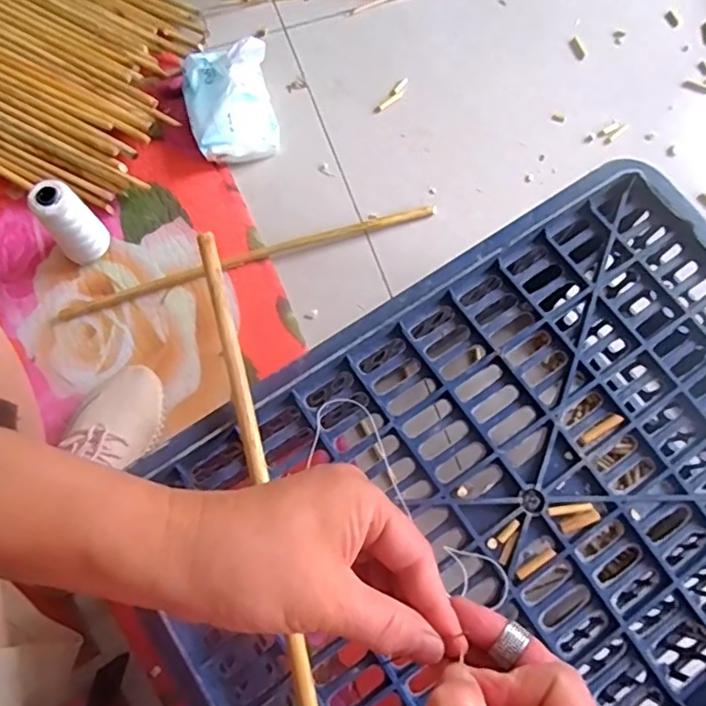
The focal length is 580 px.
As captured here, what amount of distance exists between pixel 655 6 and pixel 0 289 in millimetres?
981

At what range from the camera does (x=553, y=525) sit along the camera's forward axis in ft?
1.205

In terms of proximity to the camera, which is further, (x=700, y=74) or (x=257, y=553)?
(x=700, y=74)

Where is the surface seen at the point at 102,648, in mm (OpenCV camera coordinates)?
(-246, 291, 568)

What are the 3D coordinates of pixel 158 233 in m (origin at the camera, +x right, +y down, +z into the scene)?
(-0.241, -0.148, 0.714)

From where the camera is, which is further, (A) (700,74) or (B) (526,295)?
(A) (700,74)

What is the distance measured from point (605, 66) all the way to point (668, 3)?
15.2 centimetres

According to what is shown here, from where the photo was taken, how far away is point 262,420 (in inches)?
15.38

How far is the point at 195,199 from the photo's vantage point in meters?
0.734

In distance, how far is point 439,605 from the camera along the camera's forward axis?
238 mm

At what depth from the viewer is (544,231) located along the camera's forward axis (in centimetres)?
43.7

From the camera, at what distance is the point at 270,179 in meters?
0.749

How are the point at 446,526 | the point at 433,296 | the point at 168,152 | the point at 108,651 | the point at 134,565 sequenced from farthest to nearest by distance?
the point at 168,152 > the point at 108,651 > the point at 433,296 > the point at 446,526 > the point at 134,565

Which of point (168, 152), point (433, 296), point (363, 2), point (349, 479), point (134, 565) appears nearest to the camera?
point (134, 565)

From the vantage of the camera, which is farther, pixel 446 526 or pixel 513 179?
pixel 513 179

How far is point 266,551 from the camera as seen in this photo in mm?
211

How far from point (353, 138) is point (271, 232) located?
181 mm

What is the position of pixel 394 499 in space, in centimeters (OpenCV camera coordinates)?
(2.7, 9.6, 37.7)

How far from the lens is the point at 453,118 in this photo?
2.571 ft

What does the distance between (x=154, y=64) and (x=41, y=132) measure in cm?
16.9

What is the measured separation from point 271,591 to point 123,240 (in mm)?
605

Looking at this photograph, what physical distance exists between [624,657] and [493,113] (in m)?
0.671

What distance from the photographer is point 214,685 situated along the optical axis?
0.344 m
